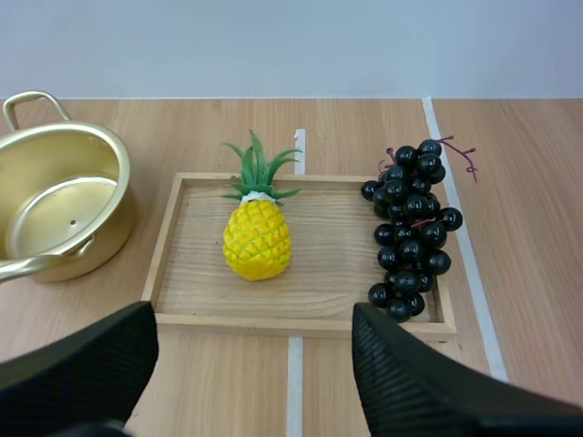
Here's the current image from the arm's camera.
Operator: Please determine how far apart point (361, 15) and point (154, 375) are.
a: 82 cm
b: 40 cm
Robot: b
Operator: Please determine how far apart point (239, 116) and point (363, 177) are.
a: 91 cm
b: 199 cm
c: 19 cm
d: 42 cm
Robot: c
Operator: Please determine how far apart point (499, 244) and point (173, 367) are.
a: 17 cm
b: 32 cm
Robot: b
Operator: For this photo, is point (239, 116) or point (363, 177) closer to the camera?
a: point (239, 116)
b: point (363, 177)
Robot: b
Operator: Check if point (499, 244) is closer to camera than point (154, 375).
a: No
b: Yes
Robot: a
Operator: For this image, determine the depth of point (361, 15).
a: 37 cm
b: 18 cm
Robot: a
